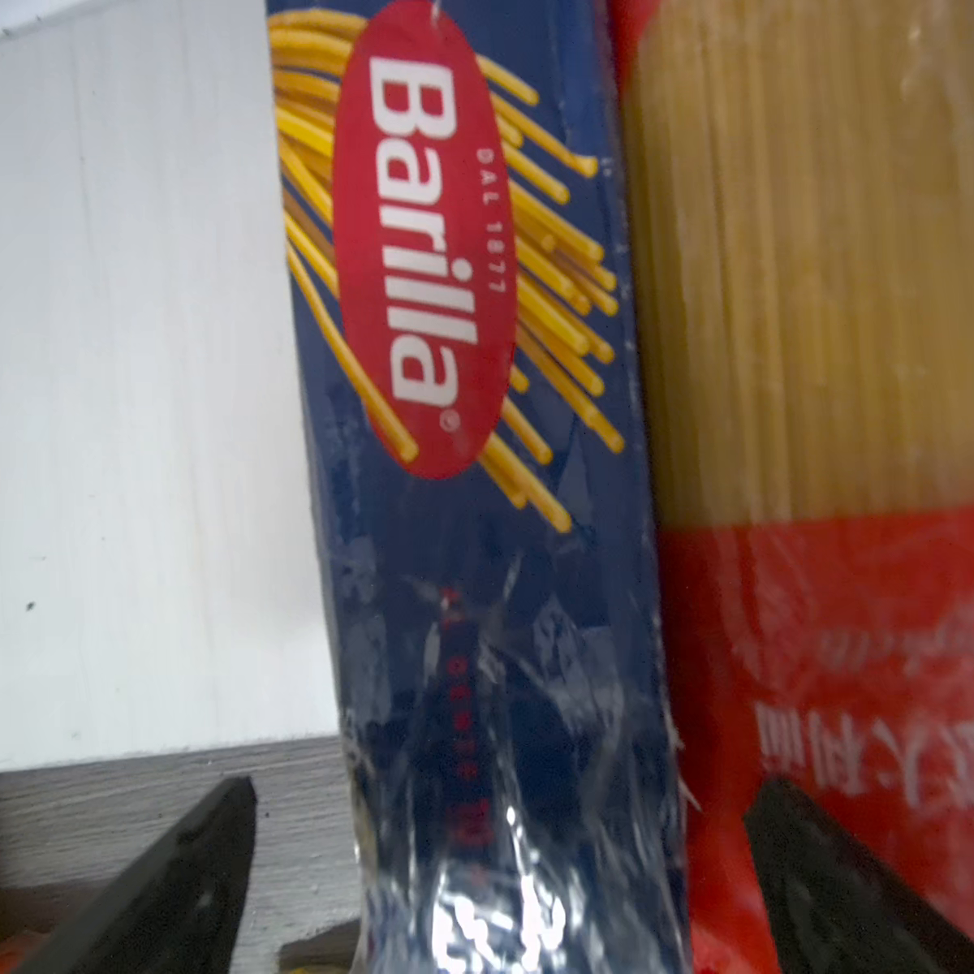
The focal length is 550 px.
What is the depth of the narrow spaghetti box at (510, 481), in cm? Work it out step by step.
True size: about 6.1 cm
Edge pixels: (314, 500), (647, 469)
Apparent size = sqrt((647 - 314)^2 + (500 - 469)^2) = 334 px
Depth = focal length * true size / apparent size = 550 * 6.1 / 334 = 10.0 cm
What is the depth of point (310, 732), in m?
0.14
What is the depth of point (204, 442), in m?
0.15
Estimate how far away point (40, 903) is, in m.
0.22
